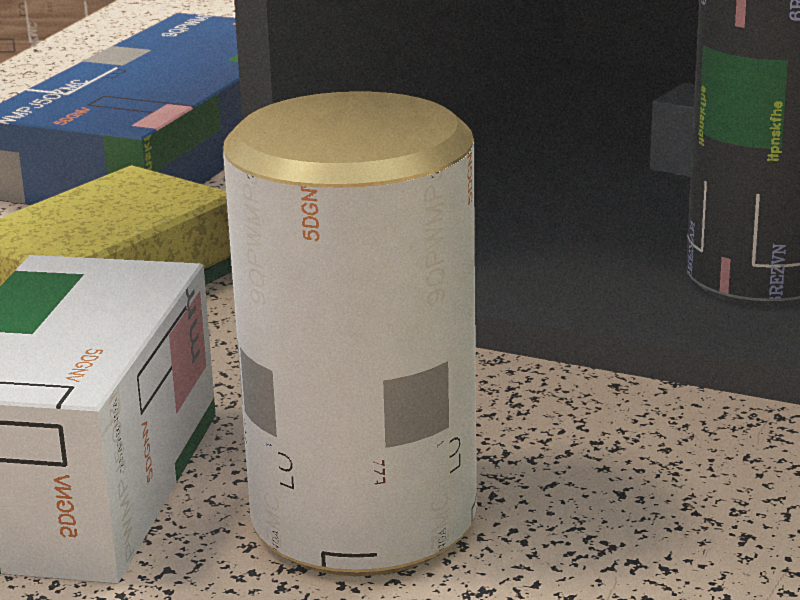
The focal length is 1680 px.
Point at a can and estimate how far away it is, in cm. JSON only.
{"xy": [355, 327], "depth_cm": 43.1}
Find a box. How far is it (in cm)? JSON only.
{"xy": [126, 111], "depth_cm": 72.8}
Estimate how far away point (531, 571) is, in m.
0.468
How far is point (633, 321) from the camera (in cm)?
58.2
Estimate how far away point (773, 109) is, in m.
0.556
